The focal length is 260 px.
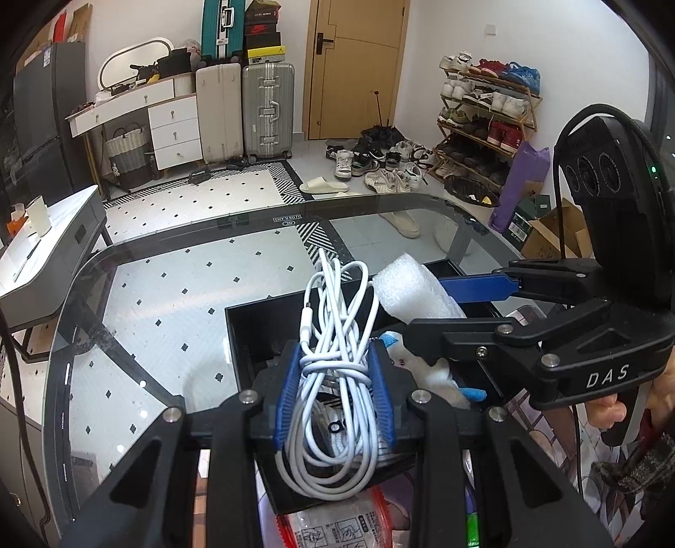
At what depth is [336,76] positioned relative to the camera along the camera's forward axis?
1.72m

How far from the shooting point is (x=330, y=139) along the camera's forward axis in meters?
2.15

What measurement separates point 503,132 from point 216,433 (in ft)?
5.41

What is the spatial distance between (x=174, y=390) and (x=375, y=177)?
4.634ft

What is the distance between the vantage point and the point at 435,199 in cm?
46.4

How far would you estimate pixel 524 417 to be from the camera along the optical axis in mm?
164

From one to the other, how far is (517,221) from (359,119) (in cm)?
172.2

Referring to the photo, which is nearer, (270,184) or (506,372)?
(506,372)

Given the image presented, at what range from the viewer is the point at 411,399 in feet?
0.25

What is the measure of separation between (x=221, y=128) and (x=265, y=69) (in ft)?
1.59

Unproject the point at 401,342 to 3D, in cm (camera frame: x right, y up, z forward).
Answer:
(4.6, -4.4, 17.6)

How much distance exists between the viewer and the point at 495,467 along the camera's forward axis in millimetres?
45

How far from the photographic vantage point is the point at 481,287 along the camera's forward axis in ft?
0.50

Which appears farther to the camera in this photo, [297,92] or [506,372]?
[297,92]

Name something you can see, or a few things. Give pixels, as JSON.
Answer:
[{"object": "open black bin", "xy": [241, 333]}, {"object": "glass table", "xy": [169, 295]}, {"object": "coiled white cable", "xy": [338, 304]}]

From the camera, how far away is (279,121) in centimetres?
146.0

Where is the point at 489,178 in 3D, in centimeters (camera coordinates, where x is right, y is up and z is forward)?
(90.3, 60.1, 124.6)

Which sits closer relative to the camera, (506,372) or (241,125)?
(506,372)
